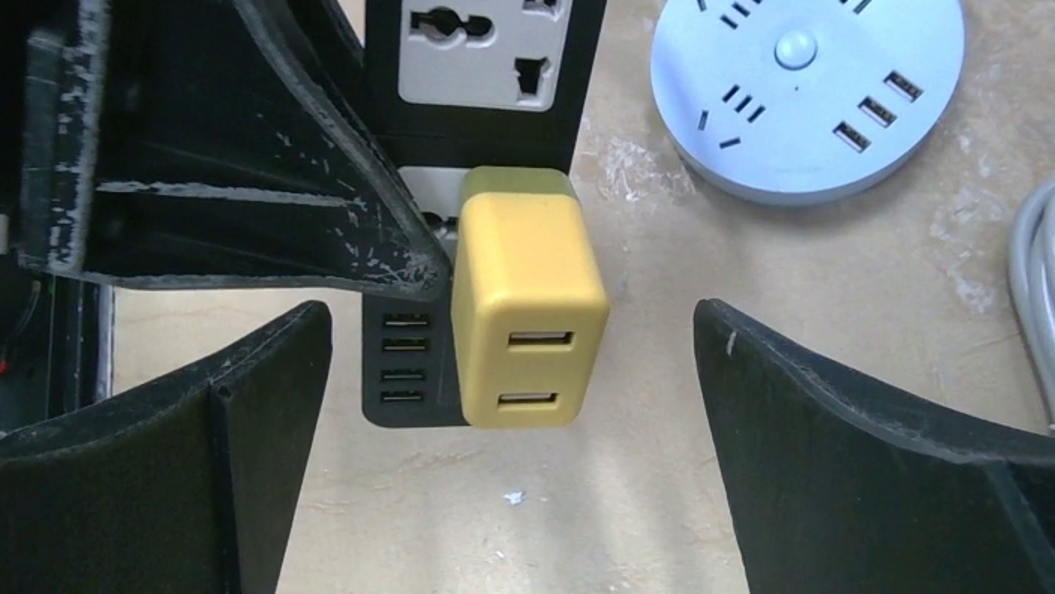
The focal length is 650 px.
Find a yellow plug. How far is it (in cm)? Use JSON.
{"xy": [531, 297], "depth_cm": 11.8}
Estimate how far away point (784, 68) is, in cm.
24.1
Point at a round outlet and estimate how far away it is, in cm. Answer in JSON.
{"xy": [808, 45], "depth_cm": 23.7}
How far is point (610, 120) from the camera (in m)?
0.30
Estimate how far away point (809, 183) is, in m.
0.23
